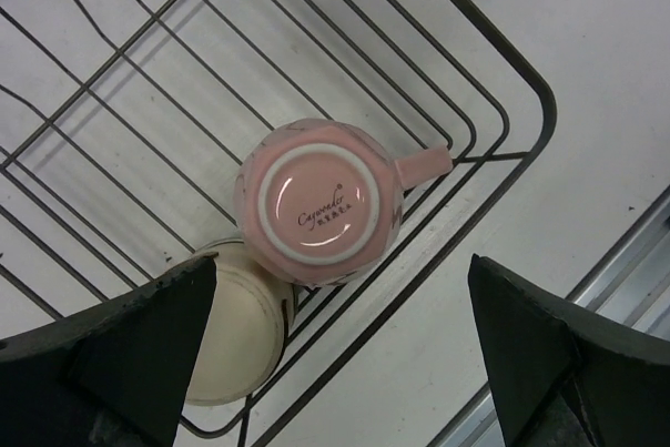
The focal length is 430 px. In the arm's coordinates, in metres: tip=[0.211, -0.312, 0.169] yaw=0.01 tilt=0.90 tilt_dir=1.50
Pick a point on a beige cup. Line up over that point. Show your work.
Beige cup: pixel (227, 328)
Going straight down, the gripper lands at: (334, 280)
Gap right in the picture ≈ -0.045 m
Gap up in the picture ≈ -0.024 m
Picture right, in the arm's axes = (cos(yaw), sin(yaw)) = (cos(0.01), sin(0.01)) = (1.000, 0.010)
Picture up, in the arm's axes = (-sin(yaw), cos(yaw)) = (-0.010, 1.000)
Move = gap right × picture right + gap up × picture up = -0.045 × (1.000, 0.010) + (-0.024) × (-0.010, 1.000) = (-0.045, -0.024) m
New position = tip + move = (0.211, -0.312) + (-0.045, -0.024) = (0.166, -0.336) m
Length of the move = √((-0.045)² + (-0.024)²) = 0.051 m
Lined up before moving (within 0.02 m)? 0.051 ≥ 0.02, so no
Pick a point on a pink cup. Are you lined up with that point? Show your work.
Pink cup: pixel (322, 207)
Going straight down, the gripper lands at: (334, 280)
Gap right in the picture ≈ -0.005 m
Gap up in the picture ≈ 0.029 m
Picture right, in the arm's axes = (cos(yaw), sin(yaw)) = (cos(0.01), sin(0.01)) = (1.000, 0.010)
Picture up, in the arm's axes = (-sin(yaw), cos(yaw)) = (-0.010, 1.000)
Move = gap right × picture right + gap up × picture up = -0.005 × (1.000, 0.010) + 0.029 × (-0.010, 1.000) = (-0.005, 0.029) m
New position = tip + move = (0.211, -0.312) + (-0.005, 0.029) = (0.206, -0.283) m
Length of the move = √((-0.005)² + 0.029²) = 0.029 m
Lined up (within 0.02 m)? 0.029 ≥ 0.02, so no
